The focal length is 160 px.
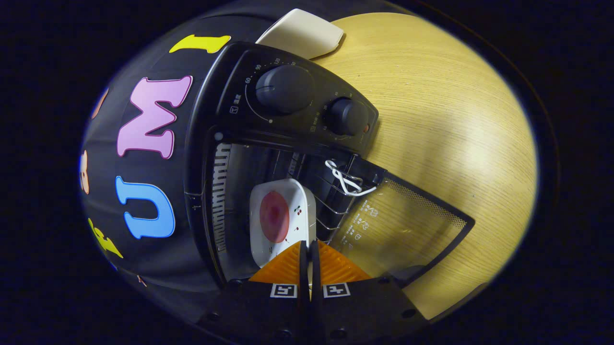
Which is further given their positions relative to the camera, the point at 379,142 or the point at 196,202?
the point at 379,142

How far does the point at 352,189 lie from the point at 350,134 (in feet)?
0.193

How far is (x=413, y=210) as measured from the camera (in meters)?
0.153

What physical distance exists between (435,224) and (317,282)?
147 millimetres

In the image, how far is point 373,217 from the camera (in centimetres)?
19.4

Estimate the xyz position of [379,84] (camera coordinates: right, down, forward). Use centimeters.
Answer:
(10.4, -16.5, 18.2)

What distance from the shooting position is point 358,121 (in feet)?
0.404

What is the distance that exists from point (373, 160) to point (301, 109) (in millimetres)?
141

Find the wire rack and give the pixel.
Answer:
[333, 208]

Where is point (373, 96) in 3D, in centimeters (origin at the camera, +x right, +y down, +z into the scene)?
(9.5, -14.3, 19.2)

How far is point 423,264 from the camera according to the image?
0.127m

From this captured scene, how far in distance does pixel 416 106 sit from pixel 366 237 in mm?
216

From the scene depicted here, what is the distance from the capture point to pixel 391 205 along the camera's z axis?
176 mm

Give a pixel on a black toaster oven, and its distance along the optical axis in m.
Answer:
(292, 125), 0.108 m

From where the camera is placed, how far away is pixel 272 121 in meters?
0.097

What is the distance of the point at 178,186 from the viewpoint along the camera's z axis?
0.475 metres

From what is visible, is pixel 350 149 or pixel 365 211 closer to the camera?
pixel 350 149

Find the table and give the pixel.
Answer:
(456,119)

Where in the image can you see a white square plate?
(297, 196)

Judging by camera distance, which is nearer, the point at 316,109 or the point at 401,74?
the point at 316,109

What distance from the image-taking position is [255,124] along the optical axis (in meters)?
0.093
